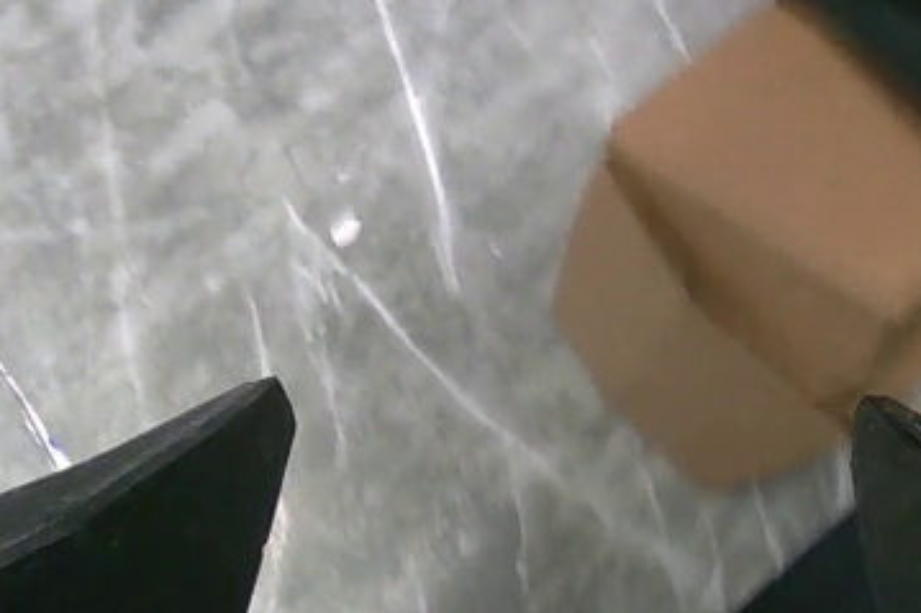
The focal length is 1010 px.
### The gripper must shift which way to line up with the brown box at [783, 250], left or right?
right

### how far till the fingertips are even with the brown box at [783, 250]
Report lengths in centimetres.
~1.1 cm

